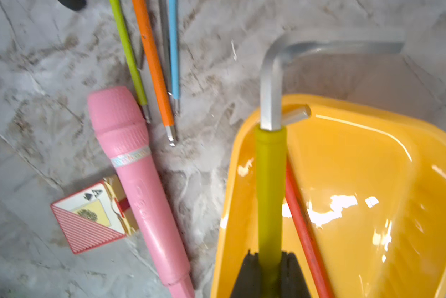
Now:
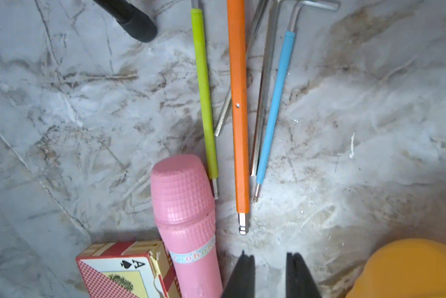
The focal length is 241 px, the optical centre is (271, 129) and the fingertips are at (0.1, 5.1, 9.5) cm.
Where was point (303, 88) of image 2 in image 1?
[191, 15]
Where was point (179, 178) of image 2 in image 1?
[105, 94]
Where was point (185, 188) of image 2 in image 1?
[111, 101]
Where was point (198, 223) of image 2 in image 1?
[125, 128]
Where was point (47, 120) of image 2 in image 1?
[18, 97]
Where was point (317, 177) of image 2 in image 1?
[216, 82]
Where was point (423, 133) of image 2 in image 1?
[277, 25]
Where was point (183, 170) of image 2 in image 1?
[108, 89]
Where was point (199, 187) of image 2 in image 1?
[123, 101]
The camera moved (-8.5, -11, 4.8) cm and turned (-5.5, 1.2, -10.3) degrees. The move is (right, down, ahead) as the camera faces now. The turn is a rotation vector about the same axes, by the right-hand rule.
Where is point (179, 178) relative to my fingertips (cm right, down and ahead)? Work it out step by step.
Match in image 1: (105, 94)
Lens distortion: small
With the camera's turn undone = (105, 94) rotated by (5.5, -1.2, 10.3) degrees = (105, 38)
Disparity in y = 38 − 178 = -140 px
Pixels from centre = 38 − 129 = -91 px
Depth = (focal length × move down − pixels from centre × move ahead) ÷ disparity = (241 × (-11) − (-91) × 4.8) ÷ (-140) = (-2651 − (-436.8)) ÷ (-140) = -2214.2 ÷ (-140) = 15.8 cm
Right of the camera ≈ -6.1 cm
Down from the camera ≈ 3.0 cm
Offset = (right, down, depth) − fingertips = (-6.1, 3.0, 15.8) − (0.1, 5.1, 9.5) = (-6.2, -2.1, 6.3) cm
Between the fingers? no
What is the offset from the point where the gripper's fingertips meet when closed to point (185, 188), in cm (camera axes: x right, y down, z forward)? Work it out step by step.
Match in image 1: (111, 101)
Lens distortion: small
With the camera's turn undone = (111, 101) rotated by (5.5, -1.2, 10.3) degrees = (110, 47)
Disparity in y = 47 − 188 = -141 px
Pixels from centre = 47 − 129 = -82 px
Depth = (focal length × move down − pixels from centre × move ahead) ÷ disparity = (241 × (-11) − (-82) × 4.8) ÷ (-141) = (-2651 − (-393.6)) ÷ (-141) = -2257.4 ÷ (-141) = 16.0 cm
Right of the camera ≈ -5.7 cm
Down from the camera ≈ 3.6 cm
Offset = (right, down, depth) − fingertips = (-5.7, 3.6, 16.0) − (0.1, 5.1, 9.5) = (-5.8, -1.5, 6.5) cm
Between the fingers? no
